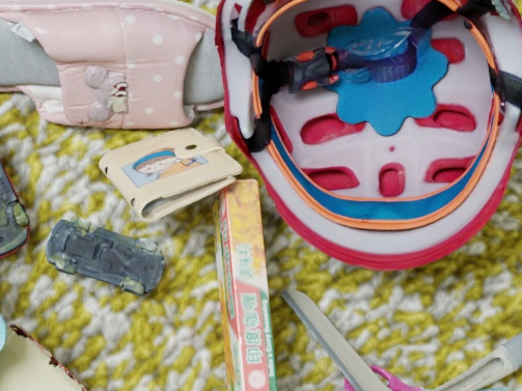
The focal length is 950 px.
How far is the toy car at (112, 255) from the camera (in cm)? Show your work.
Edges: (48, 237), (162, 275)
True size ~ 9.1 cm
Apparent size = sqrt((162 - 48)**2 + (275 - 237)**2) = 120 px
Depth = focal length * true size / apparent size = 950 * 9.1 / 120 = 72.0 cm
